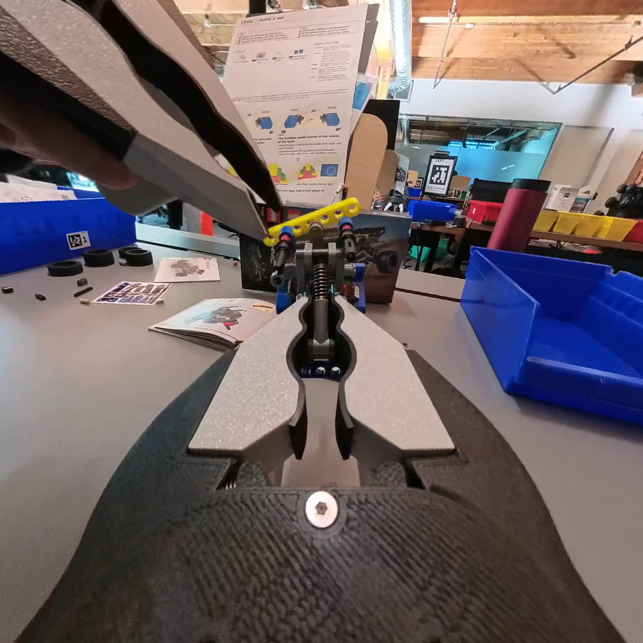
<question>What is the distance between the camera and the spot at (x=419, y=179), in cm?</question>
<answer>494.7 centimeters, roughly.</answer>
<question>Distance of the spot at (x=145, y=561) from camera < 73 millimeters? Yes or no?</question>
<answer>yes</answer>
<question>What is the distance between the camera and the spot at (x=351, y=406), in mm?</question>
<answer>The camera is 73 millimeters from the spot at (x=351, y=406).</answer>
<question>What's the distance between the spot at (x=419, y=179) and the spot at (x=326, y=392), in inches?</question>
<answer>Best guess: 223.7 inches.</answer>
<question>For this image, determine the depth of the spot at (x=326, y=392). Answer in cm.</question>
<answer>Maybe 26.2 centimeters.</answer>
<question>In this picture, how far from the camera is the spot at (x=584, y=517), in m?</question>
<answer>0.180 meters.</answer>
